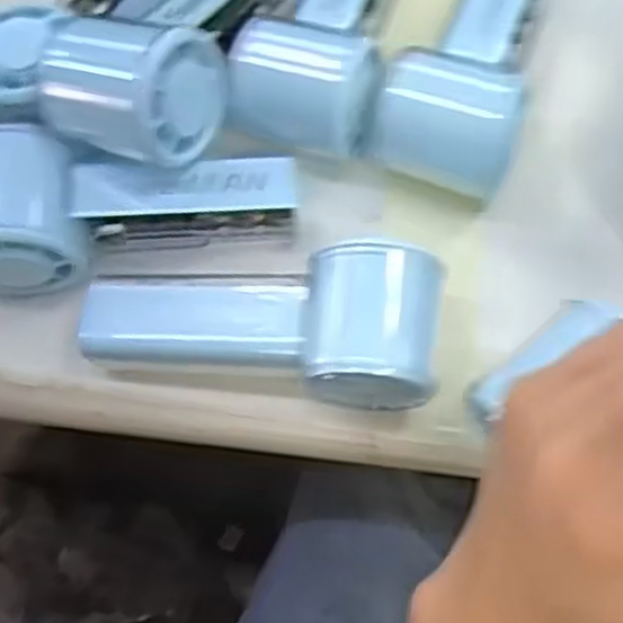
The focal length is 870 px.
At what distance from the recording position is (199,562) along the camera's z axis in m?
1.06

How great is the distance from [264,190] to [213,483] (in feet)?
2.40

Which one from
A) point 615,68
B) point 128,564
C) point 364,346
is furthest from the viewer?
point 128,564

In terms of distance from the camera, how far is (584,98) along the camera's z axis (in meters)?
0.42

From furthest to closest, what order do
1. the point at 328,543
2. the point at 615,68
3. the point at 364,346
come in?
the point at 328,543 > the point at 615,68 > the point at 364,346

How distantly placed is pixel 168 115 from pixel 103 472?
0.78m

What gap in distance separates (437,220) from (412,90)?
66 mm

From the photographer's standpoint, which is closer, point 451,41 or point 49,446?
point 451,41

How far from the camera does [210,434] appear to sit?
1.328ft

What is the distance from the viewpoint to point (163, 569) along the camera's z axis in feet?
3.44

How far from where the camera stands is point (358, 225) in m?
0.41

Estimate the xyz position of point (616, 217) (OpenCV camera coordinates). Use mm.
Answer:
(142, -44, 396)

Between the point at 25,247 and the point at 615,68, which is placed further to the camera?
the point at 615,68

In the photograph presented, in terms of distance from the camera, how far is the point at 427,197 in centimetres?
40.5

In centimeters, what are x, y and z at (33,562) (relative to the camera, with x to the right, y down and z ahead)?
(-32.1, 29.1, 104.1)

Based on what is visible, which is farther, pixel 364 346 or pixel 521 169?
pixel 521 169

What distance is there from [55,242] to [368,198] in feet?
0.46

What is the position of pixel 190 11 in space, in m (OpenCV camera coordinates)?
(-0.054, -0.136, 0.399)

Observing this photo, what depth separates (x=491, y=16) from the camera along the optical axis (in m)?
0.41

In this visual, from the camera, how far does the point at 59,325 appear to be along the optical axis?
0.40 meters

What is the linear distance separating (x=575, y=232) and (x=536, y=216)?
0.02 meters

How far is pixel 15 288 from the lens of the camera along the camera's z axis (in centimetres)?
39.7

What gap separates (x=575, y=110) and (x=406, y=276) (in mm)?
139
